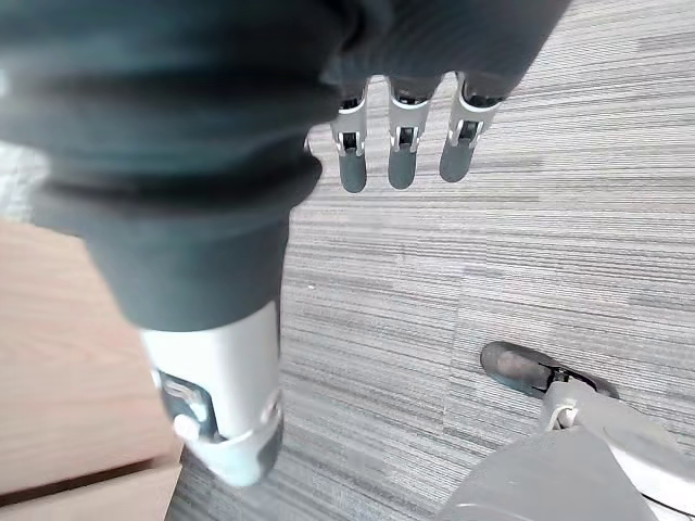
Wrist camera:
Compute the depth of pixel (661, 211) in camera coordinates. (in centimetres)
Around 49.0 cm.
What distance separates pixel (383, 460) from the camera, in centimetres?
Around 61.8 cm.
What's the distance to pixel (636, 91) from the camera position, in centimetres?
Around 51.0 cm.
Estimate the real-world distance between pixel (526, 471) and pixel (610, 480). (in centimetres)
Around 4.2 cm.
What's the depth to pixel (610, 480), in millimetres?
Around 163 mm.
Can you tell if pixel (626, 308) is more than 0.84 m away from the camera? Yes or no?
No.
